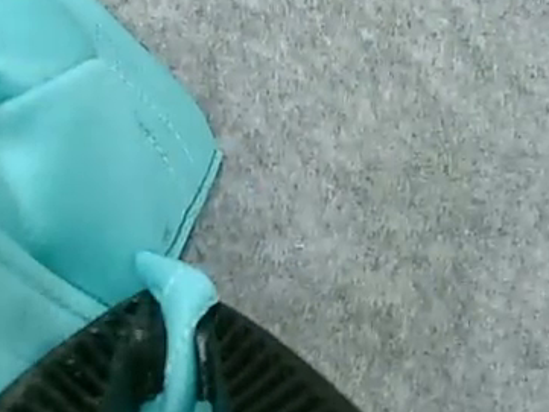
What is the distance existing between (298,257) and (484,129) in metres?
0.074

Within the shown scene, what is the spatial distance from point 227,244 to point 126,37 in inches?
2.25

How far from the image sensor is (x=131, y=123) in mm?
160

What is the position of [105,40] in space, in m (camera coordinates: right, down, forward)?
(-0.041, -0.040, 0.166)

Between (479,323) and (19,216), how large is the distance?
0.419ft

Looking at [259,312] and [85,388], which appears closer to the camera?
[85,388]

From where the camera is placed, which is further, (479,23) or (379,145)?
(479,23)

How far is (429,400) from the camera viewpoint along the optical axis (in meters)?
0.186

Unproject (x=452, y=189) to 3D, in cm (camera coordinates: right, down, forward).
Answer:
(5.0, -0.5, 20.5)

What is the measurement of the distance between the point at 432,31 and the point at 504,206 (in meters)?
0.056

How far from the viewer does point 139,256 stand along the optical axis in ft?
0.505

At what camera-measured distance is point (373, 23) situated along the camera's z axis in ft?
0.680

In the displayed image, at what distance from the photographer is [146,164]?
16.1cm

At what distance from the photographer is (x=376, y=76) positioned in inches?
8.01

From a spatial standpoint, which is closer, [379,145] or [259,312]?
[259,312]

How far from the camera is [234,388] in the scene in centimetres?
10.9

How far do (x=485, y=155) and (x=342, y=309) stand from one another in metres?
0.068

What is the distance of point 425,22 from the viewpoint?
215 millimetres

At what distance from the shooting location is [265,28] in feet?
0.632

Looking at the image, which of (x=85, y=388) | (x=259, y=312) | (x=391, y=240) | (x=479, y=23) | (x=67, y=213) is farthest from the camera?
(x=479, y=23)

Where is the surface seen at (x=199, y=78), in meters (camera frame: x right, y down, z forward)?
(-0.020, -0.033, 0.181)

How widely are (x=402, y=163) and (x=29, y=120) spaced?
10.5 centimetres

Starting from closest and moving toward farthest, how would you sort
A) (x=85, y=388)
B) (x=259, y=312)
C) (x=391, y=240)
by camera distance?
(x=85, y=388) → (x=259, y=312) → (x=391, y=240)
